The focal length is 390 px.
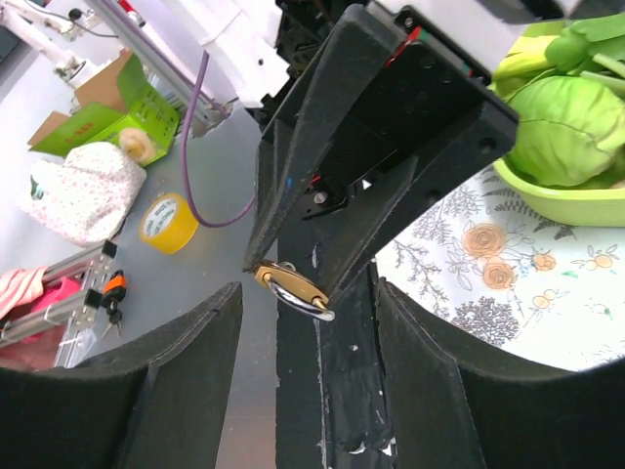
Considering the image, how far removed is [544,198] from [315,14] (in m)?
0.22

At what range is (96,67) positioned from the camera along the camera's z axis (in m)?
1.22

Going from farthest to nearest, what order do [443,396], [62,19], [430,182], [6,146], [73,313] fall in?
1. [6,146]
2. [62,19]
3. [73,313]
4. [430,182]
5. [443,396]

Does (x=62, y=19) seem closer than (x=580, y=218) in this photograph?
No

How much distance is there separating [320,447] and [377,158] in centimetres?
28.4

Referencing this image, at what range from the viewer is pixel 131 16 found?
67.1 centimetres

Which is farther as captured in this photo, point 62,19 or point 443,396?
point 62,19

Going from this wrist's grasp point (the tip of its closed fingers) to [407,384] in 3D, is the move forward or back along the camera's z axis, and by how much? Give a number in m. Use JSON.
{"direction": "back", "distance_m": 0.049}

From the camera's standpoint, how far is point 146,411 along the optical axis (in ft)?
0.21

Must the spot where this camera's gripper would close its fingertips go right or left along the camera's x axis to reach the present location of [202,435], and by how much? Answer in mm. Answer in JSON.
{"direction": "left", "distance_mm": 26}

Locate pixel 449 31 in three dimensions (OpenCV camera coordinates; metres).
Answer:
(0.054, -0.082, 0.151)

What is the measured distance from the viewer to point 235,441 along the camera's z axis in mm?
405

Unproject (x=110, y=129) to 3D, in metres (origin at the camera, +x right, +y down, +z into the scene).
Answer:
(-0.415, -0.225, 0.782)

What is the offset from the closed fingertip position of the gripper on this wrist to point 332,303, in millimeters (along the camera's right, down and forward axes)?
(11, 13, 43)

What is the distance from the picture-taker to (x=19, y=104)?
215.4 cm

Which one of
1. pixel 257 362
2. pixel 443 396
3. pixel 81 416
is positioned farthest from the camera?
pixel 257 362

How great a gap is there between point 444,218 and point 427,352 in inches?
14.15

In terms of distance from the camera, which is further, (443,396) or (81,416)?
(443,396)

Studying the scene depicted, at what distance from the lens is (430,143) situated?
179 millimetres

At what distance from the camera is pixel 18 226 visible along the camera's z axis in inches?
75.49

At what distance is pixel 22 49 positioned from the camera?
2309mm

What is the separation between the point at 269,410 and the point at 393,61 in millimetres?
365

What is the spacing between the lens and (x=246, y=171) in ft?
2.16

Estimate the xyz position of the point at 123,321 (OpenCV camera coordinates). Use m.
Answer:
(-0.305, 0.134, 0.614)

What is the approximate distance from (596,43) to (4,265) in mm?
2293

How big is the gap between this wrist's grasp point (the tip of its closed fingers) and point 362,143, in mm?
89

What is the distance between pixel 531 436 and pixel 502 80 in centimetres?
39.3
